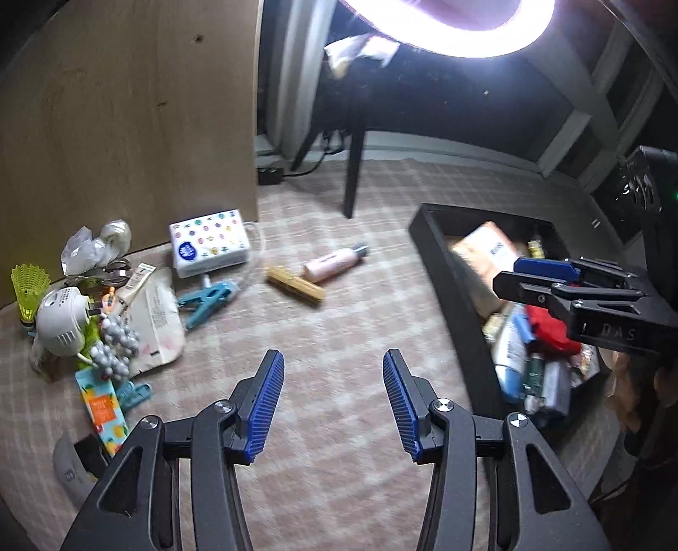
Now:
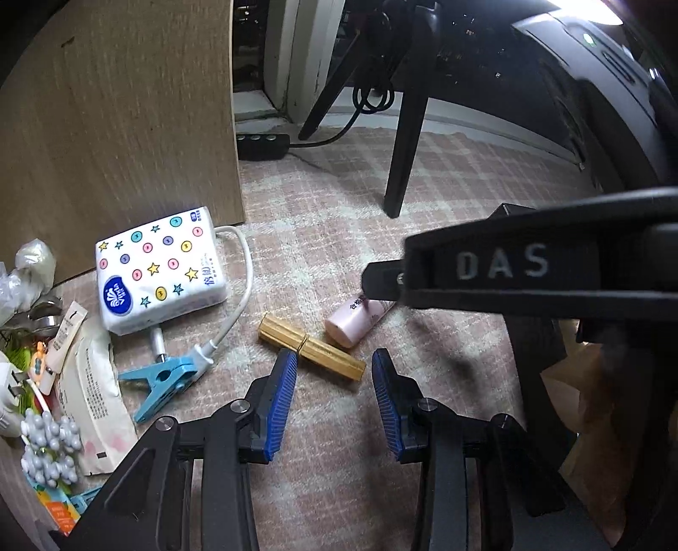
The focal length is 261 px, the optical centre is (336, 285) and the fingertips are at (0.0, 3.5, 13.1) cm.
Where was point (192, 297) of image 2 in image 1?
[231, 254]
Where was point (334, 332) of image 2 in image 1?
[308, 274]
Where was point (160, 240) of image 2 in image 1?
[213, 224]
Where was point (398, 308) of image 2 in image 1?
[348, 267]
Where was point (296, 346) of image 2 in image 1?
[287, 281]
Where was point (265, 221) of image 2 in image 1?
[269, 221]
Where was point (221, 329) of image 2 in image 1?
[246, 273]
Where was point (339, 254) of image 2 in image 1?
[313, 238]
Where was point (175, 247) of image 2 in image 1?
[222, 229]
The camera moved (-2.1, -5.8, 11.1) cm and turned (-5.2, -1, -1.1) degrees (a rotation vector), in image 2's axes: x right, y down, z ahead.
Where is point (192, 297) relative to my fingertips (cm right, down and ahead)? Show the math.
In image 1: (231, 254)
Lens distortion: too large to triangulate
Depth: about 11.6 cm
Right of the camera: about -7.2 cm
Down from the camera: about 0.6 cm
Offset = (right, down, depth) - fingertips = (-7.2, 0.6, 11.6) - (0.0, 3.5, 13.1) = (-7.2, -2.9, -1.5) cm
Would closing now pinch that exact spot? no
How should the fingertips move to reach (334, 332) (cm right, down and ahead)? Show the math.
In image 1: (308, 274)
Lens distortion: small
With the camera's turn undone = (308, 274) rotated by (5.2, 1, 1.1) degrees = (313, 250)
Shift in y = 250 - 332 = -82 px
Pixels from centre = 250 - 285 = -35 px
Depth = (focal length * move down - pixels from centre * move ahead) / shift = (261 * (-5.8) - (-35) * 11.1) / (-82) = (-1513.8 - (-388.5)) / (-82) = -1125.3 / (-82) = 13.7 cm
Right of the camera = (x - centre x) * depth / focal length = (334 - 336) * 13.7 / 261 = -0.1 cm
Down from the camera = (y - centre y) * depth / focal length = (332 - 285) * 13.7 / 261 = 2.5 cm
Offset = (right, down, depth) - fingertips = (-0.1, 2.5, 13.7) - (0.0, 3.5, 13.1) = (-0.1, -1.0, 0.6) cm
Would closing now pinch that exact spot? maybe
